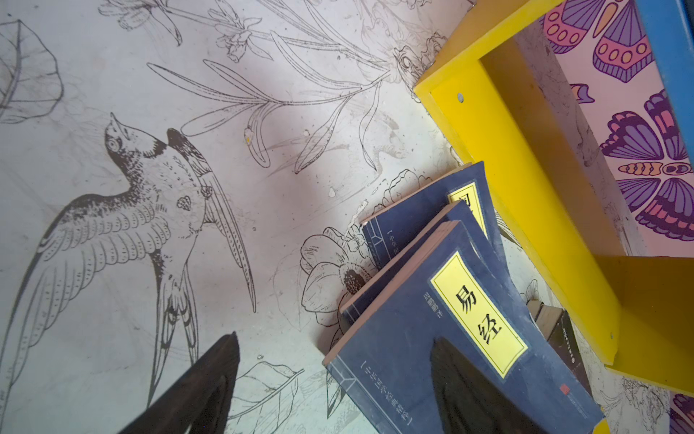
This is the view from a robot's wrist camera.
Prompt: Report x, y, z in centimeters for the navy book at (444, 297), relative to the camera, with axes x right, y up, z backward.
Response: 8.1, -5.8, -17.6

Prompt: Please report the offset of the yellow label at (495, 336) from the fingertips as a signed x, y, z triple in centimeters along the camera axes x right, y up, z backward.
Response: 12.4, -3.8, -9.0

